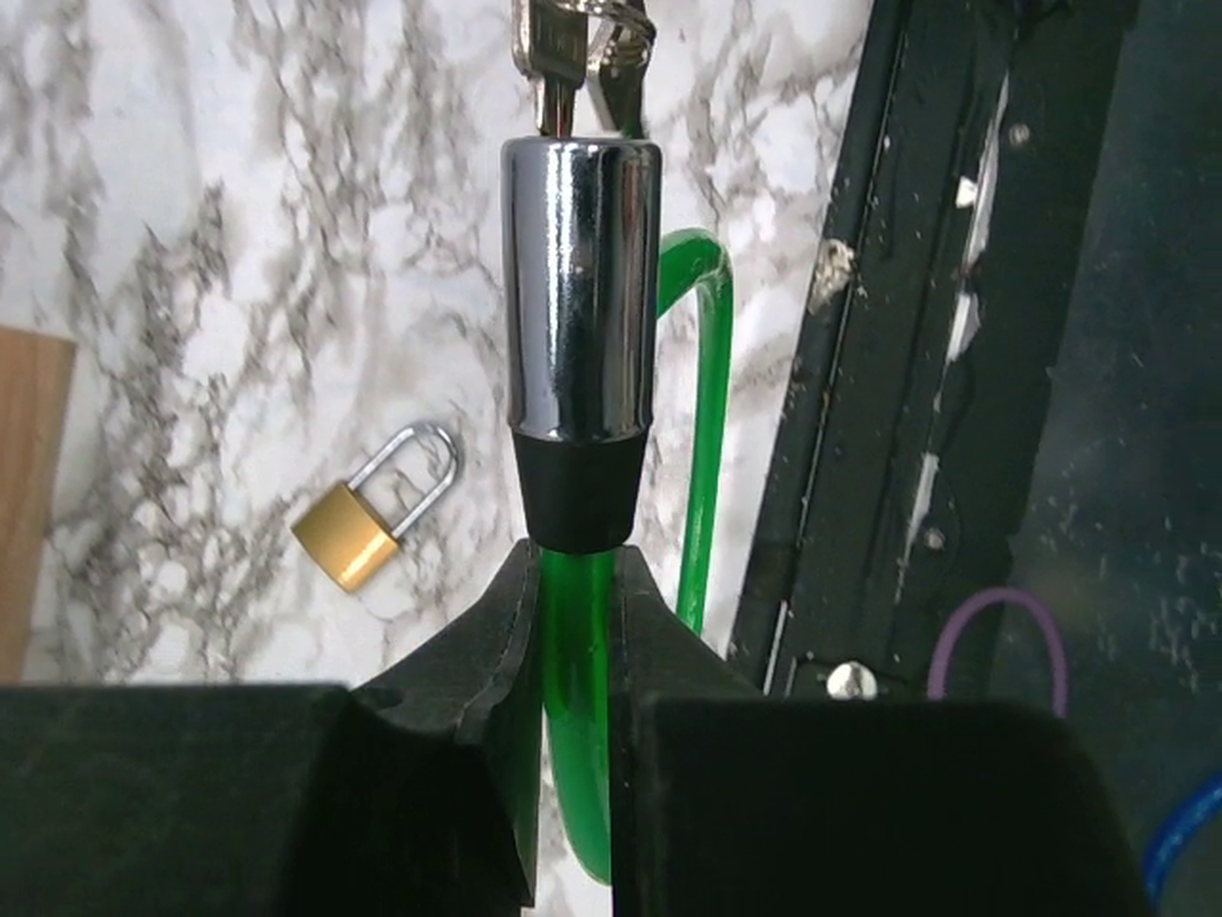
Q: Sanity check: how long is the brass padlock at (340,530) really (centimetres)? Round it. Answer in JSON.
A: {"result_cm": 11}
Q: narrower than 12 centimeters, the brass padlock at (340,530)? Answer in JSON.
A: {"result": true}
